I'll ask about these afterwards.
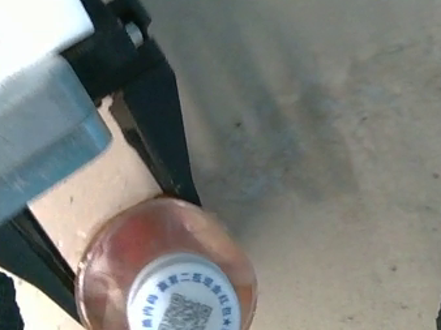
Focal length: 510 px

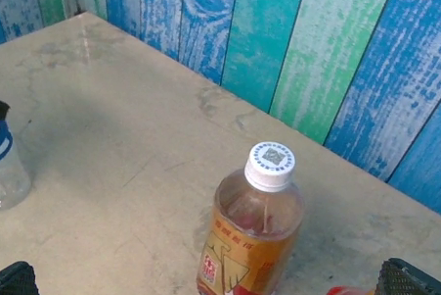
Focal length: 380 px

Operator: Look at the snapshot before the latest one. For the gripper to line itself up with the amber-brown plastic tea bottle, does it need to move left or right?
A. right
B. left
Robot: B. left
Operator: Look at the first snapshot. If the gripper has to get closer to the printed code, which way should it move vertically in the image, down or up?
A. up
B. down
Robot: B. down
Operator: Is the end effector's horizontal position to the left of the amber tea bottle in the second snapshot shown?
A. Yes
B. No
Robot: A. Yes
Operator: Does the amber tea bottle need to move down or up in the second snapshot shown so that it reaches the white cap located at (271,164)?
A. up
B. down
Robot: A. up
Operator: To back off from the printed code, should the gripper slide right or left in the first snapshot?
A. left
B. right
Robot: B. right
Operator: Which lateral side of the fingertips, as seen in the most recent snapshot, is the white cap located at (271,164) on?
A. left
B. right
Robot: B. right
